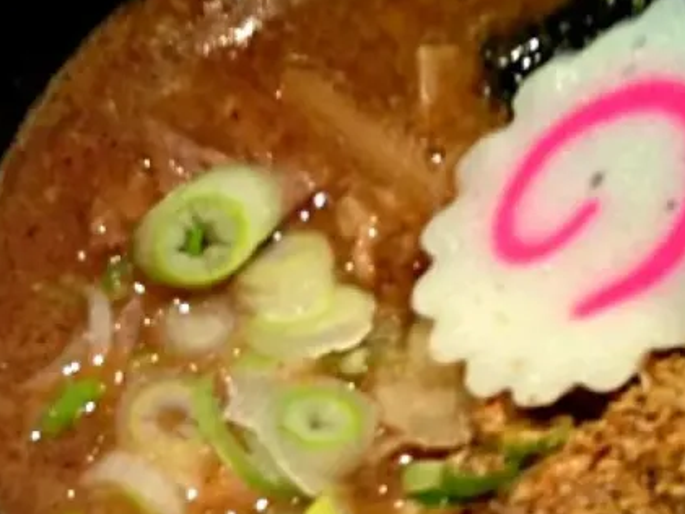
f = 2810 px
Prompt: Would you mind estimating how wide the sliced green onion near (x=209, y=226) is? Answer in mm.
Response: Approximately 12 millimeters

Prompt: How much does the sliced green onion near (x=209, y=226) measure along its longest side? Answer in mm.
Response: Approximately 19 millimeters

